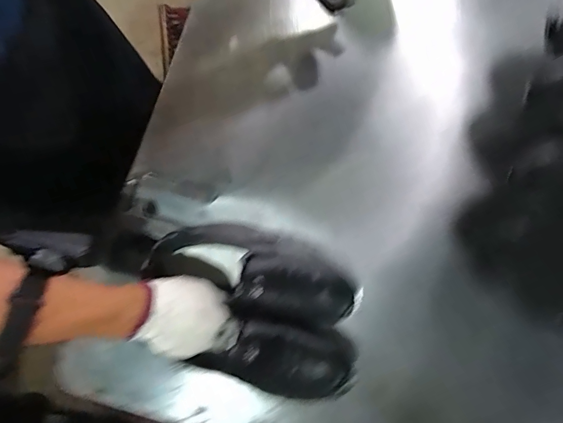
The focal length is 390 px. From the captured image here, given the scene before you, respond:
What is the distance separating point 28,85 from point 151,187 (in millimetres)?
195

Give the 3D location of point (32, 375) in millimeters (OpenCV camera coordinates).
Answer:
(-742, 488, 1159)

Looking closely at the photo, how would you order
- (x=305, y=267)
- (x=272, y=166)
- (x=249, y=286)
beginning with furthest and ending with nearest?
(x=272, y=166), (x=305, y=267), (x=249, y=286)

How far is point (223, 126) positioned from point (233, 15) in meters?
0.18

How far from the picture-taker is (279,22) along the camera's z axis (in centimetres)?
67.8

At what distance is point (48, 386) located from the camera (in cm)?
115.5

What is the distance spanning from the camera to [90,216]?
0.53 metres

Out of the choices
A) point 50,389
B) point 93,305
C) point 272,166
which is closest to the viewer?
point 93,305

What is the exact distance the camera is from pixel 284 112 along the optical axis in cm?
64.5

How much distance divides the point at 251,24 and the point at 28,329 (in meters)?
0.54

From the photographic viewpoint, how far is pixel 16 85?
446 mm

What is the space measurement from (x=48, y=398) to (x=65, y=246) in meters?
0.97

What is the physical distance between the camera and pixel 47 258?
0.38 m

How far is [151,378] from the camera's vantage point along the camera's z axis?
559 millimetres

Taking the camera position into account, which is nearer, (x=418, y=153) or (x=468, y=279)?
(x=468, y=279)

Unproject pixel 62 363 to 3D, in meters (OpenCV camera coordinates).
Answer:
(-0.329, 0.228, 0.585)

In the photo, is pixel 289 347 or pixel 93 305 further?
pixel 289 347

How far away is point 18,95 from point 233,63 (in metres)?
0.33

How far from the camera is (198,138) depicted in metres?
0.67

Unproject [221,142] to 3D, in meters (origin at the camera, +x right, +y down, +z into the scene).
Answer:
(-0.103, -0.118, 0.669)

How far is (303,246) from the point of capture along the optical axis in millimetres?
563

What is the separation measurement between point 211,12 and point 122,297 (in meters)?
0.49

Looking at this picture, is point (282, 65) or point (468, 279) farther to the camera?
point (282, 65)
